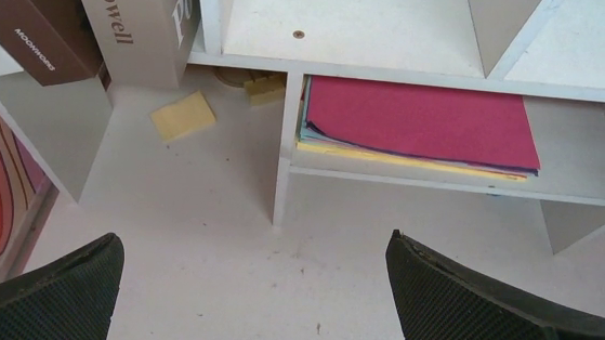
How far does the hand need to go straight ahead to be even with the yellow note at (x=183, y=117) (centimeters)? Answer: 35.7cm forward.
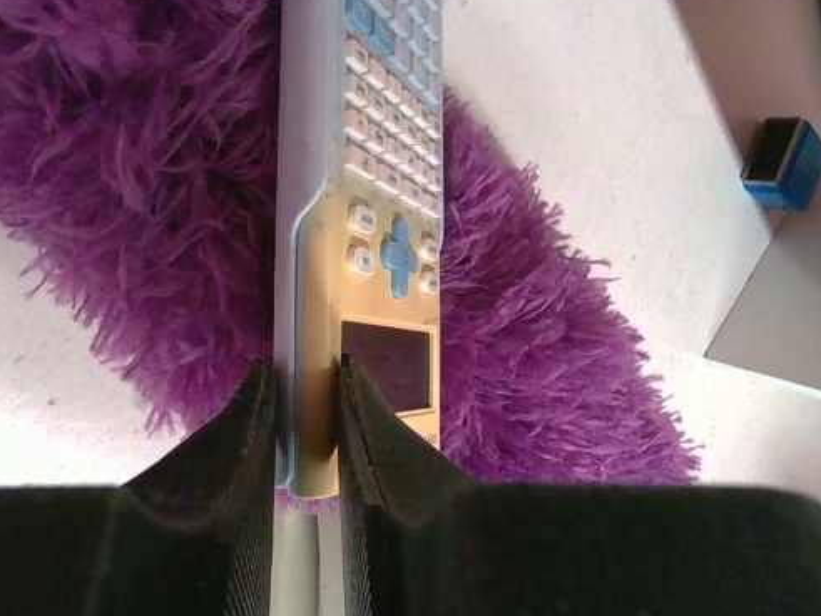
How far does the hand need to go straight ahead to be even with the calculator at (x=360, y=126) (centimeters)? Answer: 4.0cm forward.
